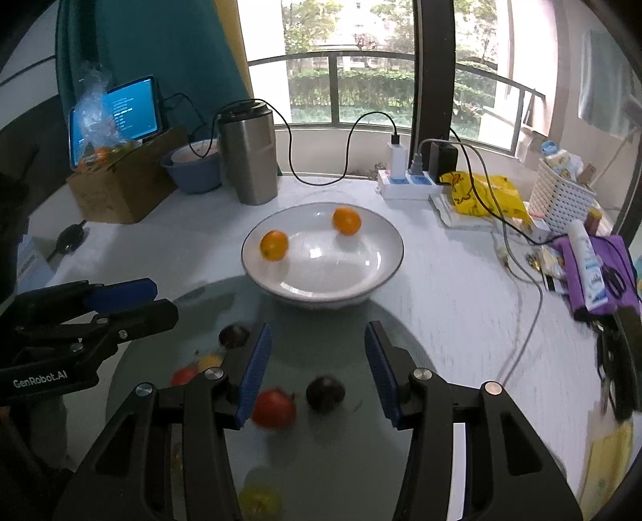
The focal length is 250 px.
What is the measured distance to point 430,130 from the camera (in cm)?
40.0

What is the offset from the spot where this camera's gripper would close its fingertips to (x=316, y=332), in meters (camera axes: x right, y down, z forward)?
(-0.002, 0.028, 0.089)

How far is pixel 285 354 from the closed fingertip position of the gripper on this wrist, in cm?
9.0

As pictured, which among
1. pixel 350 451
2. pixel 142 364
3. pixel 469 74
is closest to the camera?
pixel 350 451

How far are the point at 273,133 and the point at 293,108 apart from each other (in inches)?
67.97

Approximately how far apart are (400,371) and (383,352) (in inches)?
0.54

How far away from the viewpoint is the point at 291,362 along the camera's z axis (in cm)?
19.6

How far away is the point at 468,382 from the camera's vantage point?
16.4 centimetres

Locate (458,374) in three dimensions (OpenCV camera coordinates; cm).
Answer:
(12.2, 9.8, 17.2)

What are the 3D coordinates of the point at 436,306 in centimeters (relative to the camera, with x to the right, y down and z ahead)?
(12.1, 4.6, 22.8)

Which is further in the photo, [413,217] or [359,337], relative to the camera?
[413,217]

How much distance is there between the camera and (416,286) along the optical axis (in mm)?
250

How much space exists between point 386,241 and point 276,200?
8.38 inches

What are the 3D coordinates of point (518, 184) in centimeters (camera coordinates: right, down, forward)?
(164.3, -62.5, 145.0)

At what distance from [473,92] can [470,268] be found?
196.5 cm

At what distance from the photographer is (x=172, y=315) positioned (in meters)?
0.127

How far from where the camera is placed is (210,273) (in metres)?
0.284

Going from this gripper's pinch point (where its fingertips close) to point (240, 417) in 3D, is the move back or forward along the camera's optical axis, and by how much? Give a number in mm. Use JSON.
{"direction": "back", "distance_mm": 64}

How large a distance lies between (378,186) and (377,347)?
374 mm

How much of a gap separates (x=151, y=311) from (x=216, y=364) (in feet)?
0.266

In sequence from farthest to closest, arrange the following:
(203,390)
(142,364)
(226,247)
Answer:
(226,247) → (142,364) → (203,390)

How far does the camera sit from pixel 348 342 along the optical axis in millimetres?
208

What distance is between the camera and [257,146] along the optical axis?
333 mm

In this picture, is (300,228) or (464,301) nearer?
(464,301)

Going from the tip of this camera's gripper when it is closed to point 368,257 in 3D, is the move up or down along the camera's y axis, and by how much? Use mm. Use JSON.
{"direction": "up", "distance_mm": 40}

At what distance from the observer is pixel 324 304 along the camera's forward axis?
0.206m

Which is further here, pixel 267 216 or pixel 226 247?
pixel 267 216
